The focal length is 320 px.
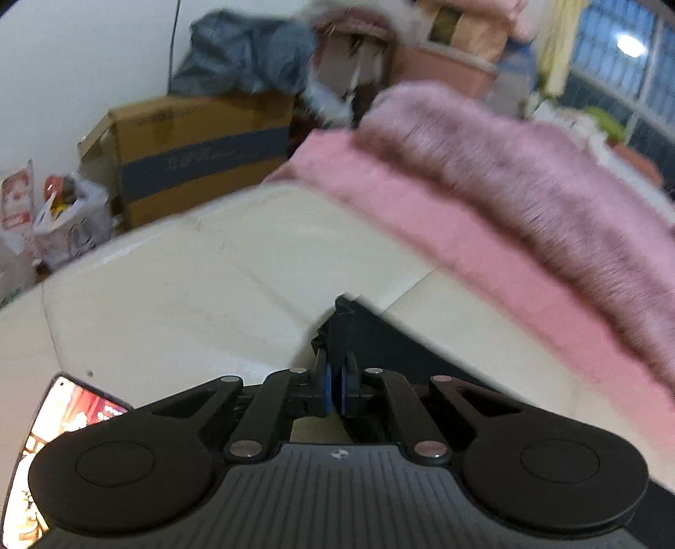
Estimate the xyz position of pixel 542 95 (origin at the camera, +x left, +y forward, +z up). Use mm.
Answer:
(-1324, 1459, 1216)

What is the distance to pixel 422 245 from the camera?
343 millimetres

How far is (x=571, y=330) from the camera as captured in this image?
10.98 inches

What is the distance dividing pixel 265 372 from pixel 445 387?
143 mm

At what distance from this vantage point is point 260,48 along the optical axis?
2.552 feet

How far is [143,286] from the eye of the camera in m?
0.231

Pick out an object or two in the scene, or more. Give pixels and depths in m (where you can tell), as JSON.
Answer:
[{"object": "cardboard box", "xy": [198, 148], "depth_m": 0.867}, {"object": "phone", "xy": [55, 427]}]

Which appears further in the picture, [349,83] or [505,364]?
[349,83]

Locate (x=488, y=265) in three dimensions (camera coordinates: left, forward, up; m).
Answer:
(-0.166, 0.321, 0.019)

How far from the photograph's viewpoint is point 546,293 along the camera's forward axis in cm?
30.0

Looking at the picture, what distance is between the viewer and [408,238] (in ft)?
1.148

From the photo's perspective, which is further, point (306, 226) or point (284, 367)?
point (306, 226)

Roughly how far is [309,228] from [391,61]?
168.6 cm

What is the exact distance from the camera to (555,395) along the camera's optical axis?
227 mm

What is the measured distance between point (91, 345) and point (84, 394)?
61mm

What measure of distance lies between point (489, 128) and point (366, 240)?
21.2 cm

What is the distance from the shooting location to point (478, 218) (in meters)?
0.345

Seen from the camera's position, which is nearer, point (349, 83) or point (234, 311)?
point (234, 311)
